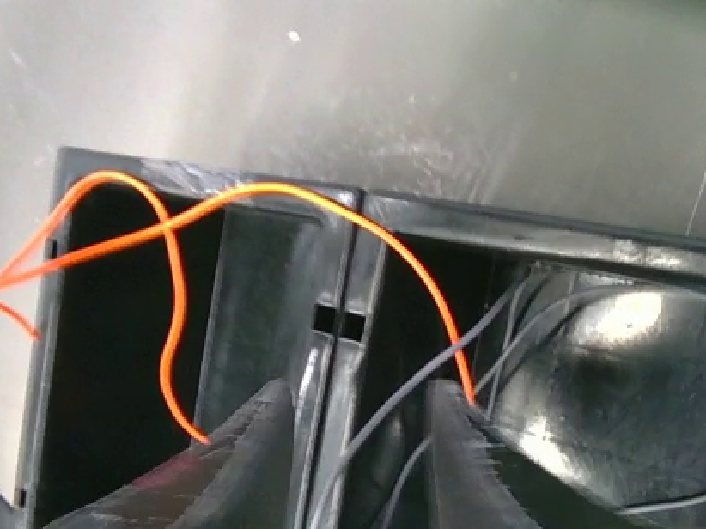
Quick one: depth of the point at (x=598, y=454)? Reply in plain English.
Answer:
The camera is 21.0 centimeters from the point at (x=598, y=454).
is the point at (x=213, y=24) more distant from the lens than the point at (x=705, y=361)
Answer:
Yes.
Please give distance of the point at (x=674, y=165) from the point at (x=705, y=361). Reply in plain English.
Answer:
They're about 6.1 centimeters apart.
Measure how far the point at (x=256, y=277) and the point at (x=213, y=24) are from each other. Reply in plain English.
Answer:
Somewhere around 11.5 centimeters.
